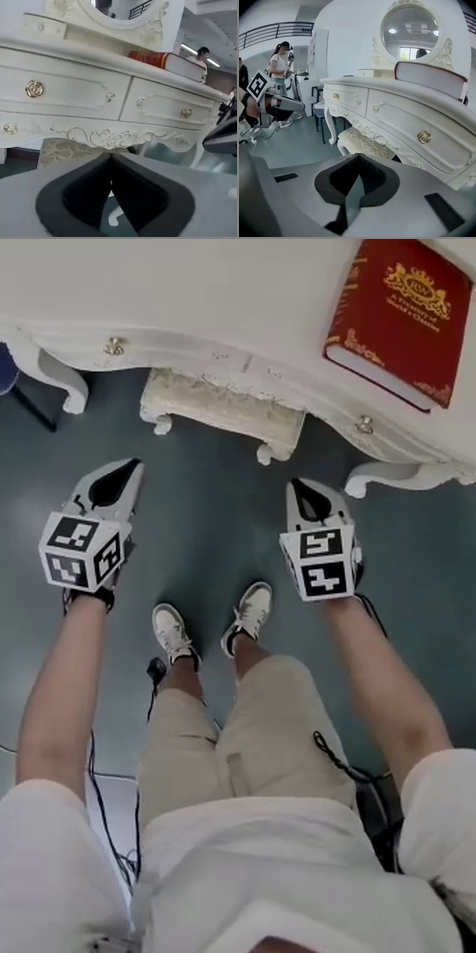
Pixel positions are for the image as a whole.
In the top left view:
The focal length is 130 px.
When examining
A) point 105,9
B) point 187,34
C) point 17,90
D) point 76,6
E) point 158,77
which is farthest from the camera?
point 187,34

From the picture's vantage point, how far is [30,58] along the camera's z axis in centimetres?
18.3

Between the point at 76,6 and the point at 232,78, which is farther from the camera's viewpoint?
the point at 232,78

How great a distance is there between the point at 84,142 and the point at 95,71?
17.9 cm

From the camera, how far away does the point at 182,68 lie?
334 mm

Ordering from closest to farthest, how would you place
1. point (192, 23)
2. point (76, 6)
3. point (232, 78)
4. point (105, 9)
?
point (76, 6), point (105, 9), point (192, 23), point (232, 78)

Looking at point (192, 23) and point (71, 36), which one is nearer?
point (71, 36)

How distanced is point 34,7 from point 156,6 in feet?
2.090

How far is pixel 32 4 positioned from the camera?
36.4cm

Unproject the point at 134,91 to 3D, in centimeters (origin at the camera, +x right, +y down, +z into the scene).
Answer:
(4.0, -6.6, 31.2)

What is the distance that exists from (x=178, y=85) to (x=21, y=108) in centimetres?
37.7

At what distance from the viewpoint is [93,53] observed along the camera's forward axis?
0.215m

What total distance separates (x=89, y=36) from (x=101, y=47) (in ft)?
0.256

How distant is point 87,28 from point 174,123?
1.539 ft

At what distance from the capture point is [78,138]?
1.030 feet

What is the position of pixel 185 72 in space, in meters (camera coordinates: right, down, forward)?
(0.198, -0.125, 0.344)

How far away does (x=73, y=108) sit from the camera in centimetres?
27.3

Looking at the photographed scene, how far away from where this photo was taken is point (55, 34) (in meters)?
0.382

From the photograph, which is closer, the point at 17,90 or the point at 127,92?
the point at 17,90

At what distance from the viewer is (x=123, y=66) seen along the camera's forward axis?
10.02 inches

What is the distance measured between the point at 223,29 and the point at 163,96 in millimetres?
4527

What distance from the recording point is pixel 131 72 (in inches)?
10.79

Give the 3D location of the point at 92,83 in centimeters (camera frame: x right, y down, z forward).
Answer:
(-5.5, -7.3, 26.2)
